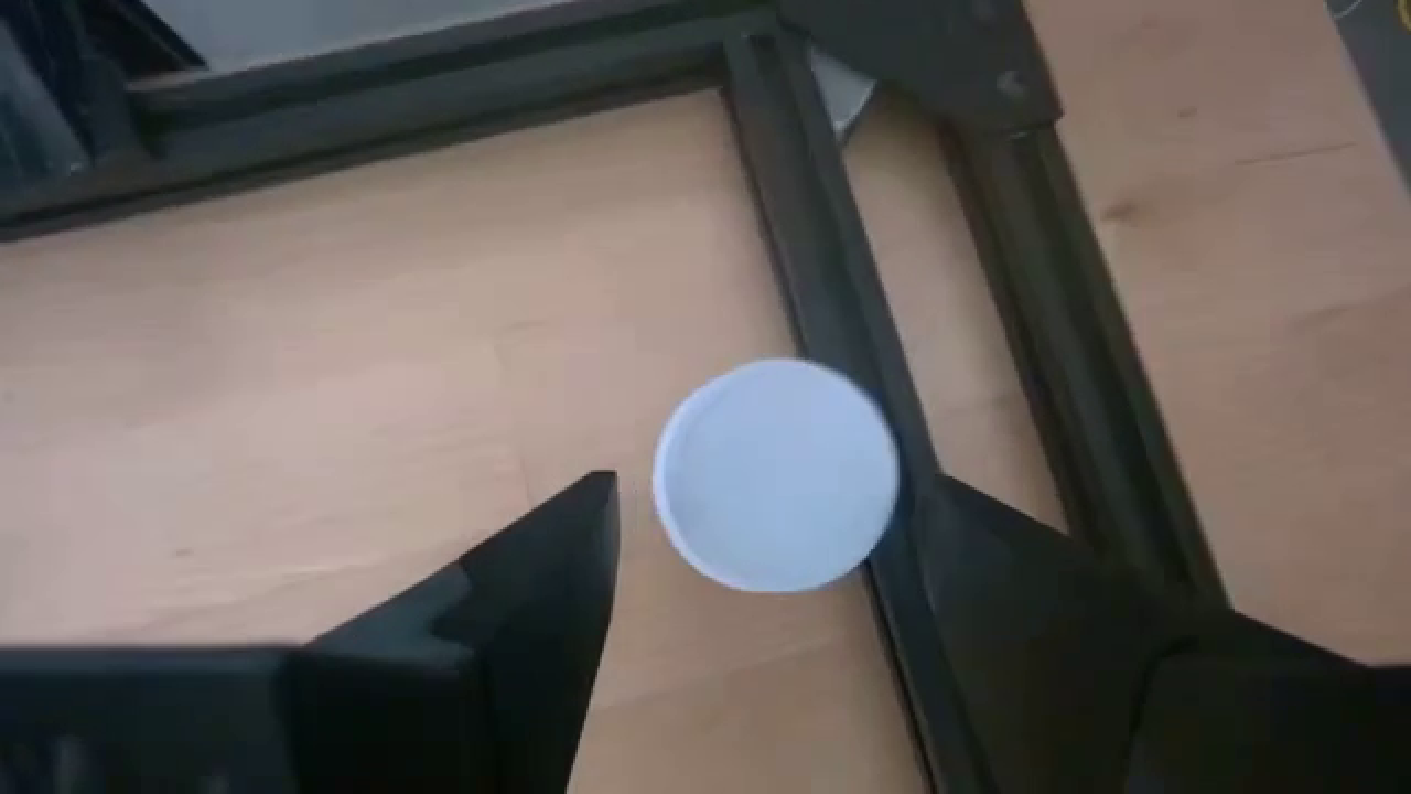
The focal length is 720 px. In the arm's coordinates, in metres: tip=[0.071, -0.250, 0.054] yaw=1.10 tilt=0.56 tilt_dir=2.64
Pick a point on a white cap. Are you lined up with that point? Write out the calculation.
White cap: pixel (777, 466)
Going straight down, the gripper lands at: (773, 517)
Offset right in the image: about 0.000 m
Offset up in the image: about 0.007 m
Image right, in the arm's axes = (cos(yaw), sin(yaw)) = (cos(1.10), sin(1.10)) = (0.454, 0.891)
Image up, in the arm's axes = (-sin(yaw), cos(yaw)) = (-0.891, 0.454)
Move = offset right * image right + offset up * image up = 0.000 * (0.454, 0.891) + 0.007 * (-0.891, 0.454) = (-0.006, 0.003) m
New position = tip + move = (0.071, -0.250) + (-0.006, 0.003) = (0.065, -0.247) m
Length of the move = sqrt((-0.006)^2 + 0.003^2) = 0.007 m
Lined up (within 0.02 m)? 0.007 < 0.02, so yes
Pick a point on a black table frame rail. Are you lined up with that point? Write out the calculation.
Black table frame rail: pixel (168, 140)
Going straight down, the gripper lands at: (773, 517)
Offset right in the image: about -0.137 m
Offset up in the image: about 0.088 m
Image right, in the arm's axes = (cos(yaw), sin(yaw)) = (cos(1.10), sin(1.10)) = (0.454, 0.891)
Image up, in the arm's axes = (-sin(yaw), cos(yaw)) = (-0.891, 0.454)
Move = offset right * image right + offset up * image up = -0.137 * (0.454, 0.891) + 0.088 * (-0.891, 0.454) = (-0.141, -0.082) m
New position = tip + move = (0.071, -0.250) + (-0.141, -0.082) = (-0.070, -0.332) m
Length of the move = sqrt((-0.141)^2 + (-0.082)^2) = 0.163 m
Lined up (within 0.02 m)? 0.163 >= 0.02, so no
